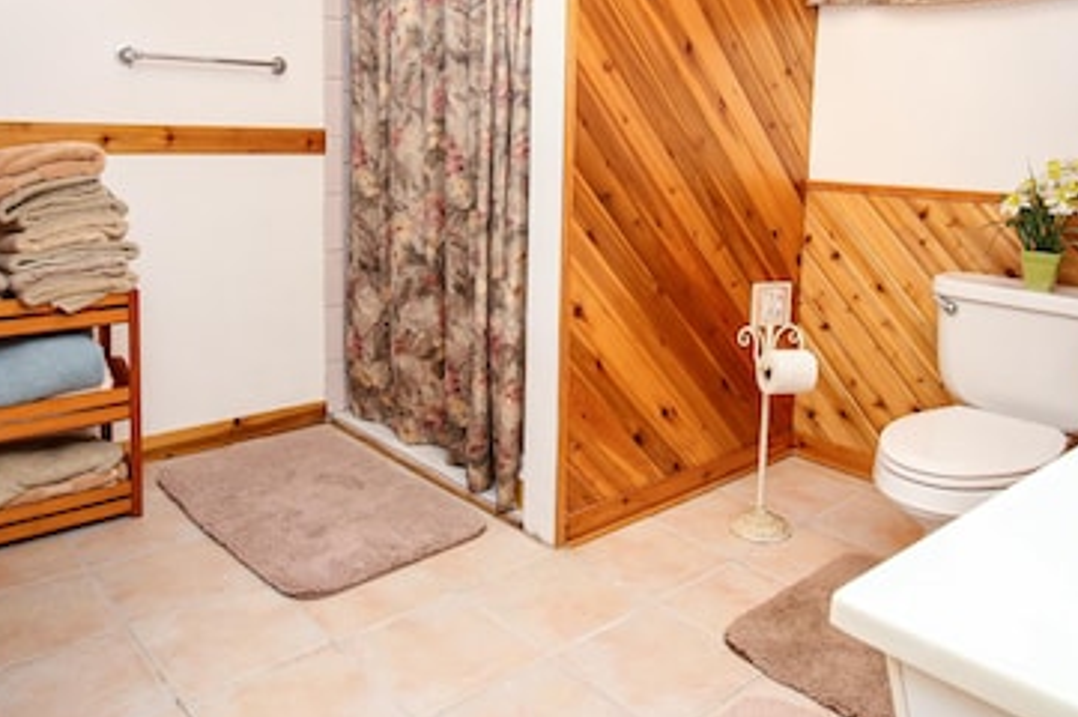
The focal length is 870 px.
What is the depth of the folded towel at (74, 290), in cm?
227.5
